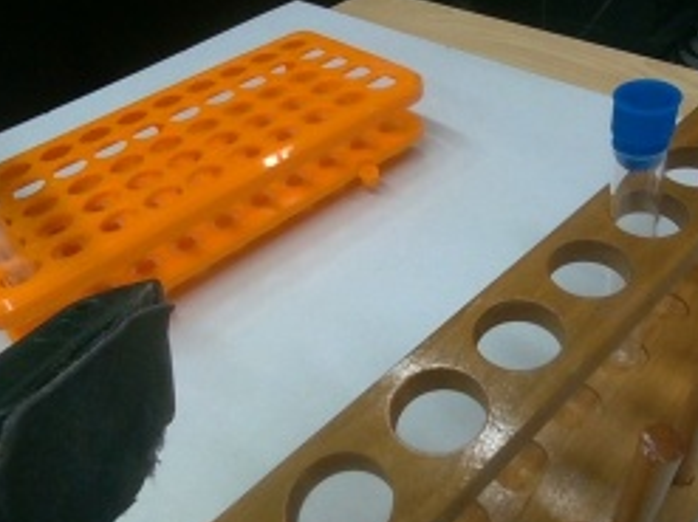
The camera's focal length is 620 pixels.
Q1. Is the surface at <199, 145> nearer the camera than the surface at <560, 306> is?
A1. nope

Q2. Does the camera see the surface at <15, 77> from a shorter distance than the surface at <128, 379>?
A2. nope

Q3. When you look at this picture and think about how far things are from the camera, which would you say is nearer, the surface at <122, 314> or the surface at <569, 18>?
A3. the surface at <122, 314>

